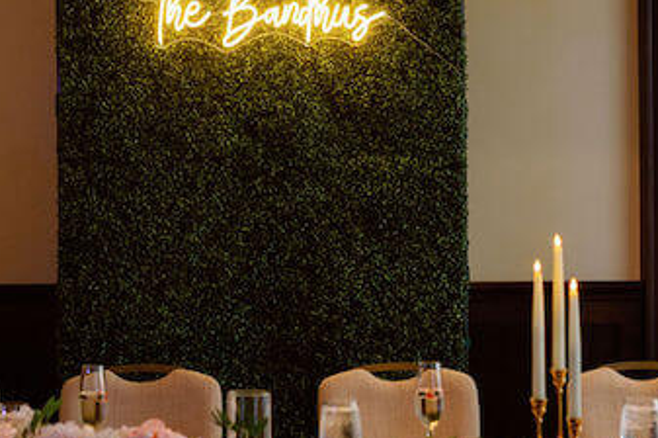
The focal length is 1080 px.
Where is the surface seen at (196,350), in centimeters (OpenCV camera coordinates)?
(-57, 56, 466)

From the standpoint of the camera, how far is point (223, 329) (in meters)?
4.67

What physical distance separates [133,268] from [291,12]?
1300 millimetres

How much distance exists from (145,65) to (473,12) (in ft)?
5.52

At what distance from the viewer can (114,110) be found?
4.62 meters

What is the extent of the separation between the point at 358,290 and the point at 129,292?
982 millimetres

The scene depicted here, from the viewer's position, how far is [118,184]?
15.2ft

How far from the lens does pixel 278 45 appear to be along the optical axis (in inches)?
185

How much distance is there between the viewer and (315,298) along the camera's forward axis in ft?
15.4

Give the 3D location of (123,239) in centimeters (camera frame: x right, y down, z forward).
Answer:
(-88, 9, 464)

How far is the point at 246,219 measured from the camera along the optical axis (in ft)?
15.3

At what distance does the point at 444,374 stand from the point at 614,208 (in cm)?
203

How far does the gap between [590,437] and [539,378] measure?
1382 millimetres

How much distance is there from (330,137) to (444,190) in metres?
0.54

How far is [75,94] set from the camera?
4613 mm

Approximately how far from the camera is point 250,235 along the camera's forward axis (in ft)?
15.3

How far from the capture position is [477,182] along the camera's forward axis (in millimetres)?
5324

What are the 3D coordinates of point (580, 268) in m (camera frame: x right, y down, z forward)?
(1.24, 0.24, 5.37)
